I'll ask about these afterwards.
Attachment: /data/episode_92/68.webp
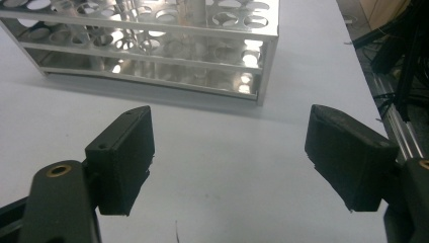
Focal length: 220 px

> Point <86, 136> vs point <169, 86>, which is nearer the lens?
point <86, 136>
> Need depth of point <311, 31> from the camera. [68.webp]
about 0.291 m
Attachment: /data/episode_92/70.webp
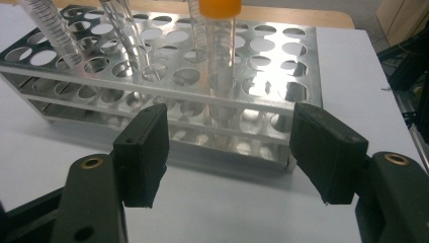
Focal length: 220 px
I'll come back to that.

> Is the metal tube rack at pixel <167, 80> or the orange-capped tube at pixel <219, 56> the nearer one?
the orange-capped tube
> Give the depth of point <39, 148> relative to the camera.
about 0.203 m
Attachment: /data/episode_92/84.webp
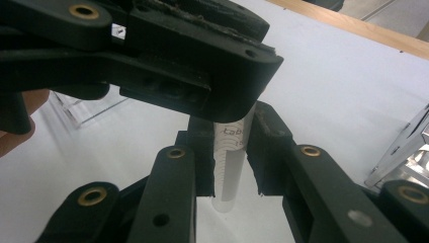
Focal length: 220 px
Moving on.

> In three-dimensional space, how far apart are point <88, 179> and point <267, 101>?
about 0.196 m
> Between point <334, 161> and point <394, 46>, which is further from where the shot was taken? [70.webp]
point <394, 46>
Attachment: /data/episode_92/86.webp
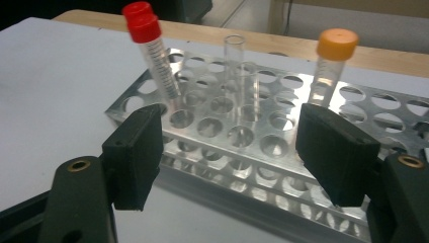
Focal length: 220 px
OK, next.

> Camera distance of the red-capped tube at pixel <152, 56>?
about 0.153 m
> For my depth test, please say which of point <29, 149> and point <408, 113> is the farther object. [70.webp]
point <408, 113>
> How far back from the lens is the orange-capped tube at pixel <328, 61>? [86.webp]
about 0.133 m
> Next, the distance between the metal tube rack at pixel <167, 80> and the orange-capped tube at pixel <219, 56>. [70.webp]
about 0.042 m
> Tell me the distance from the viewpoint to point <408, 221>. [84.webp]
about 0.052 m
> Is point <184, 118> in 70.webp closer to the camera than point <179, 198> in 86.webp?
yes
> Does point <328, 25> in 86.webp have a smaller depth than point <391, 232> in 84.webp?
no
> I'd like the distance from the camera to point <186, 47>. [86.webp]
about 0.373 m
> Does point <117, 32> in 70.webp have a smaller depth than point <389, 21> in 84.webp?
yes
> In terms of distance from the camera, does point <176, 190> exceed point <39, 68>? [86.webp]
no
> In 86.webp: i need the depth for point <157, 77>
about 0.168 m
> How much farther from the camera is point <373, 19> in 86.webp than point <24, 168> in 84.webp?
1.601 m
